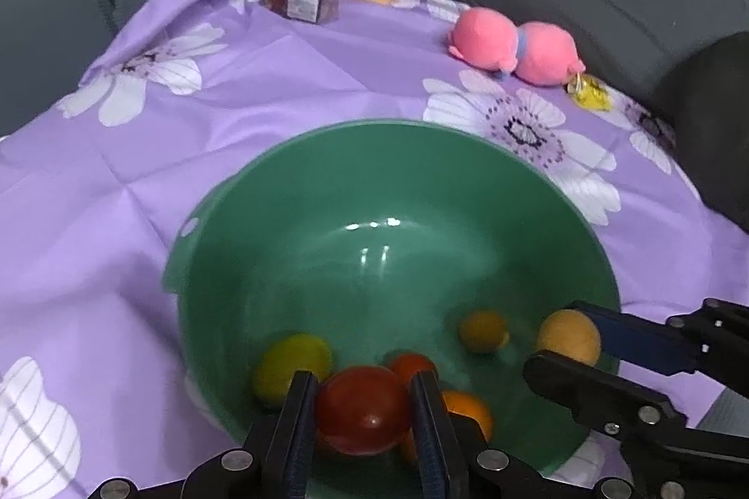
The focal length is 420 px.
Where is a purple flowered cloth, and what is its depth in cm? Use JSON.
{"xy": [46, 232], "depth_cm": 24.9}
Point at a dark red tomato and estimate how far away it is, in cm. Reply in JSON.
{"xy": [363, 404], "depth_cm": 10.6}
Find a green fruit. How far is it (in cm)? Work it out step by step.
Position in the image: (296, 353)
Edges: (252, 388), (328, 346)
Size in the image = √((328 - 252)² + (388 - 346)²) = 87 px
Physical size ≈ 4.3 cm
Depth = focal length × physical size / size in the image = 420 × 4.3 / 87 = 20.8 cm
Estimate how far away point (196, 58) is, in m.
0.369
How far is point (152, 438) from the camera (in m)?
0.172
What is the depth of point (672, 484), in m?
0.076
